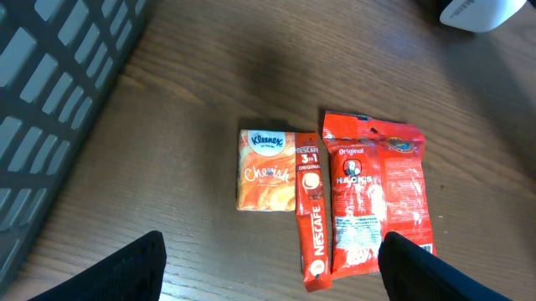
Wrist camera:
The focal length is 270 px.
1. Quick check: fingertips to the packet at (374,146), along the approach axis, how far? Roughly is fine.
Approx. 0.18m.
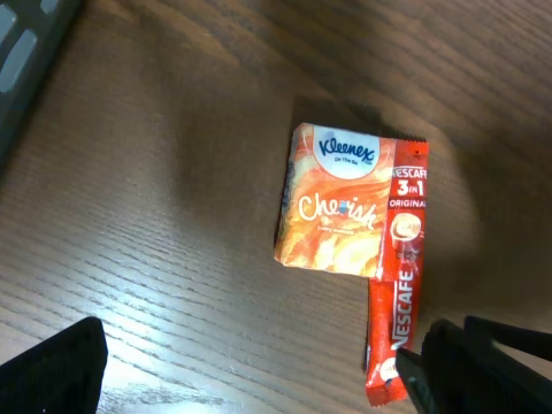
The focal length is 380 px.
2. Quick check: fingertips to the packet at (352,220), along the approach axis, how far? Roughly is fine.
Approx. 0.10m.
